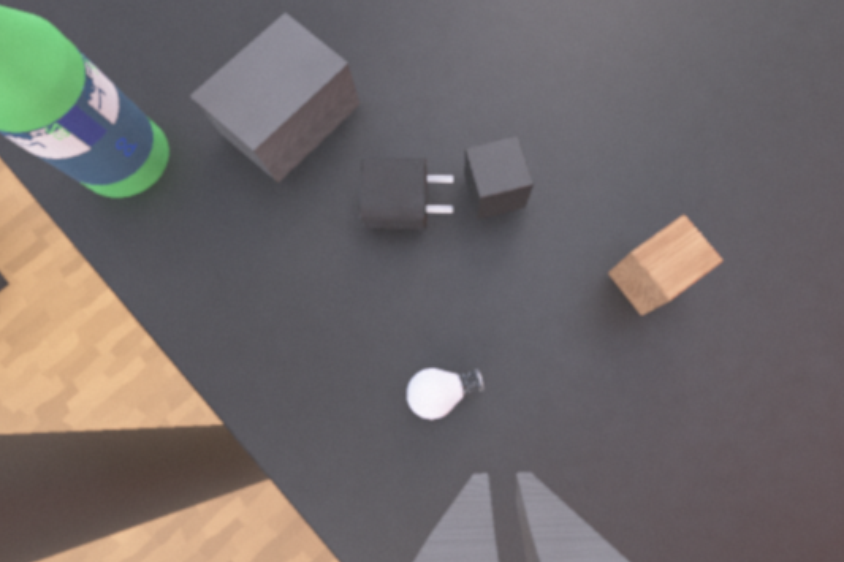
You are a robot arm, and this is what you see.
the block at (498, 178) above/below tool axis (wrist cam): 104 millimetres up.
L/R of the bulb w.r.t. gripper: Left.
the bottle fingertip range: 257 millimetres.
